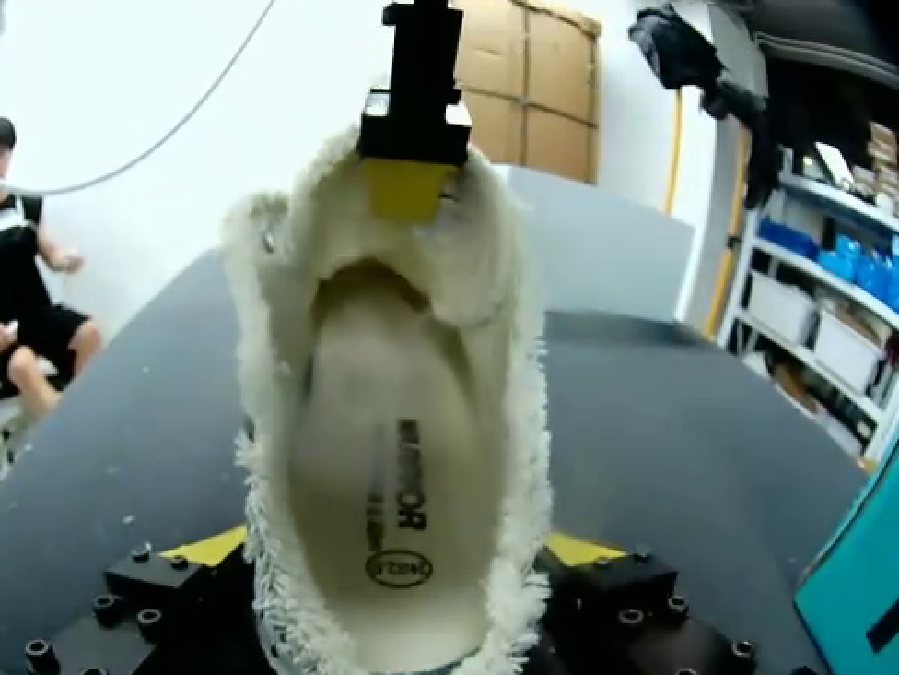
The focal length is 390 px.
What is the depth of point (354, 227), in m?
0.12
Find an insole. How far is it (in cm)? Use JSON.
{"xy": [396, 476], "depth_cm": 12.2}
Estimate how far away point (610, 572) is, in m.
0.07
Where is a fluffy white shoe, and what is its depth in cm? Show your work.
Position in the image: (371, 554)
Endpoints: (240, 441), (543, 417)
Span in pixels = √((543 − 240)² + (441 − 417)²) = 304 px
Physical span ≈ 7.7 cm
Distance from the camera = focal length × physical span / span in pixels = 390 × 7.7 / 304 = 9.9 cm
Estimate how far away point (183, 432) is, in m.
0.17
